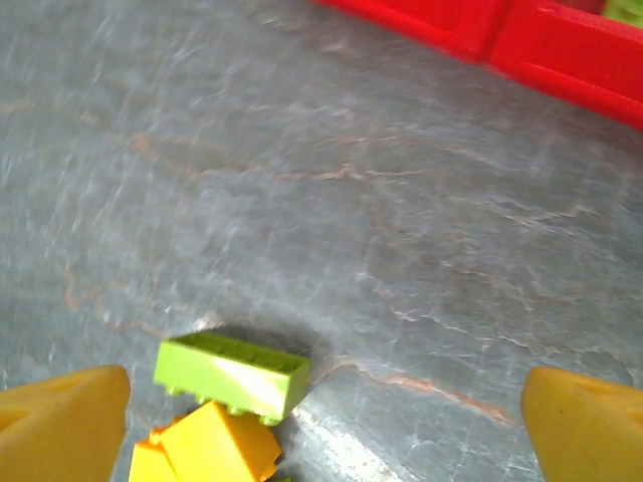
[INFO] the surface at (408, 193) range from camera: 18.9 centimetres
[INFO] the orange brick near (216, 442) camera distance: 16.6 centimetres
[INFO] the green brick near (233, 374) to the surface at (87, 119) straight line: 18.4 centimetres
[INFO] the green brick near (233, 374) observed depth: 16.7 centimetres
